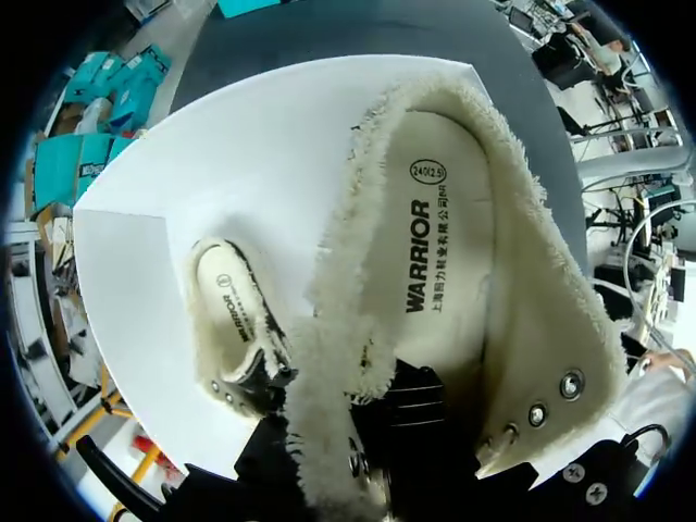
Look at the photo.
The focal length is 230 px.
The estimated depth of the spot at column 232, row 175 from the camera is 7.8in.
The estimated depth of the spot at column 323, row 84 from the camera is 8.0in.
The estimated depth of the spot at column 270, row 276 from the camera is 8.4in.
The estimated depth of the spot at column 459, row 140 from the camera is 3.9in.
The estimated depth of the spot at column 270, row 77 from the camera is 7.5in.
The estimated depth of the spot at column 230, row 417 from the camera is 8.6in.
